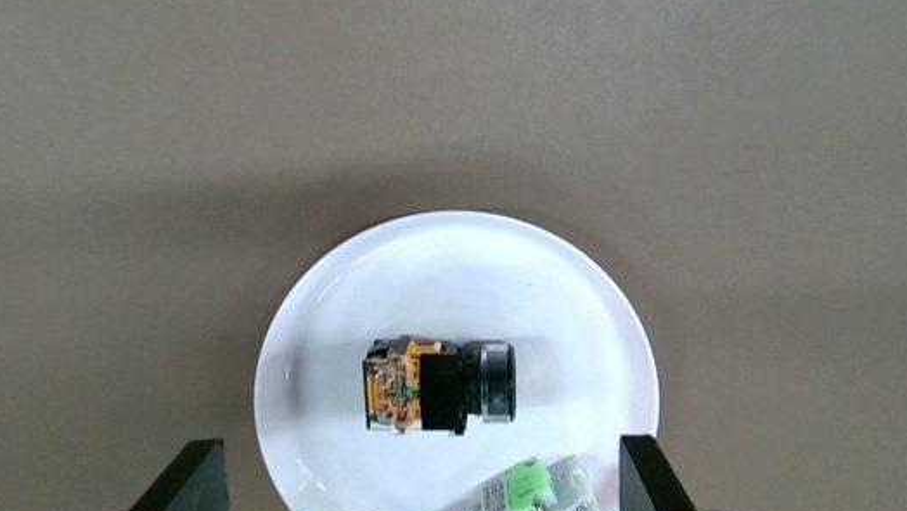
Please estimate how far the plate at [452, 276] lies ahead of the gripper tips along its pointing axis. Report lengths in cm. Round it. Approx. 15 centimeters
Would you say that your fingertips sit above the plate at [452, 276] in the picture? No
